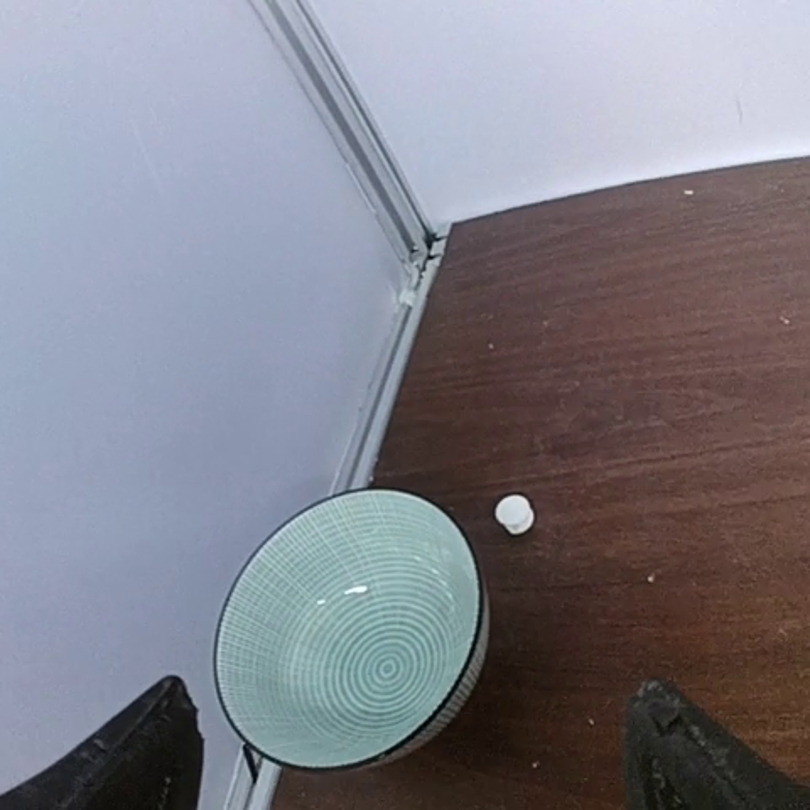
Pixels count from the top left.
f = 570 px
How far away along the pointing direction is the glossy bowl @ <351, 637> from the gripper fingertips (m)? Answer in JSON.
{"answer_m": 0.107}
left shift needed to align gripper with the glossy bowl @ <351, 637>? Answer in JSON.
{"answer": true}
